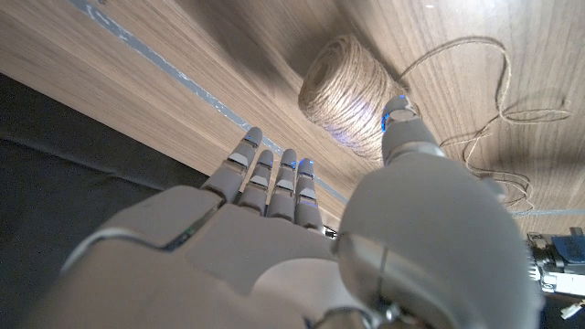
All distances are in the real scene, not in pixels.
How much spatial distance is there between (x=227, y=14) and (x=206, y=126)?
188 millimetres

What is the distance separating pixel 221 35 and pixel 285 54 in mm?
62

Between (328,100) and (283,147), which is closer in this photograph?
(328,100)

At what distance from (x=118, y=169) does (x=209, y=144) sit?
18.4 centimetres

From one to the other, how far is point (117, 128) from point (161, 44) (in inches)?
10.81

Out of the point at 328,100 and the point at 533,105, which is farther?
the point at 533,105

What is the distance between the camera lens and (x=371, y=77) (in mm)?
151

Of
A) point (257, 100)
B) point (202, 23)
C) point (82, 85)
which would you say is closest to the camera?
point (202, 23)

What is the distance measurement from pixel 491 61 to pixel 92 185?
22.35 inches

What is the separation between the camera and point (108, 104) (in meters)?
0.329

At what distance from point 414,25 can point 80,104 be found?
0.493 metres

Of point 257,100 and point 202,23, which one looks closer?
point 202,23

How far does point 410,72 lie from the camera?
19.0 cm

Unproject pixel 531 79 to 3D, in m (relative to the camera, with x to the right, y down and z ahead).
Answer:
(0.203, -0.073, 0.175)

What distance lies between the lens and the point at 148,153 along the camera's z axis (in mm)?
433

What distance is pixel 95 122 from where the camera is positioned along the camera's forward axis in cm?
37.9

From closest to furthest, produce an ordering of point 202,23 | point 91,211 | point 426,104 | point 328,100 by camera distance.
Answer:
point 328,100
point 202,23
point 426,104
point 91,211

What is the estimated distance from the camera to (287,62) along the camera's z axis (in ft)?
0.672

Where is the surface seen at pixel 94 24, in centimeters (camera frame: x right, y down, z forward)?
(-20.6, -13.9, 20.8)

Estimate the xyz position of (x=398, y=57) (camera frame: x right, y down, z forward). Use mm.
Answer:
(91, -94, 180)

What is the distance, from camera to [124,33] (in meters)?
0.210

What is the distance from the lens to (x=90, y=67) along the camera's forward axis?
262 mm

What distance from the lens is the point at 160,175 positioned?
441 millimetres
